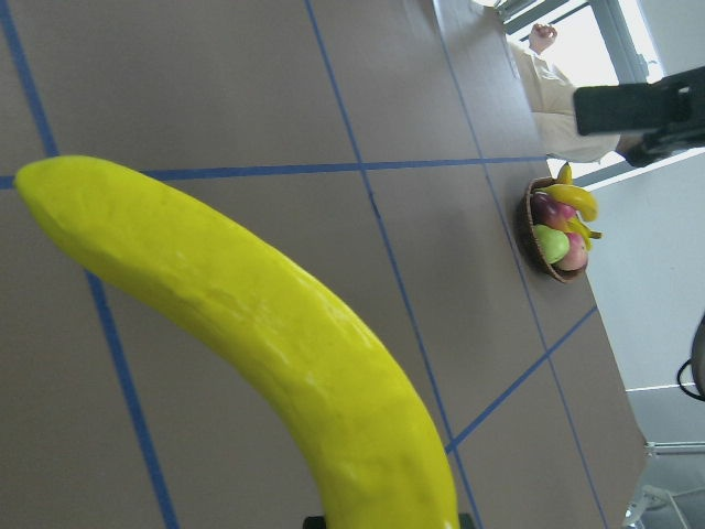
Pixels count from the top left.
Prompt: What is the depth separation between pixel x=604, y=96 and pixel x=320, y=119, the farther of the two, in centimetres? Leave out the unit.
Response: 43.3

Prompt: Please tell me the depth of pixel x=472, y=99 as seen from the camera. Answer in centimetres. Leave out the unit.
Response: 103.7

Prompt: Pick the nearer of pixel x=109, y=86 and pixel x=578, y=98.
Response: pixel x=578, y=98

Prompt: Please compute the straight-line distance between pixel x=455, y=18 and pixel x=320, y=119. Answer in centimetres. Leave out the unit.
Response: 60.1

Prompt: How far away from the viewer does pixel x=85, y=62 sit, in centimetres? Leave out the unit.
Response: 43.9

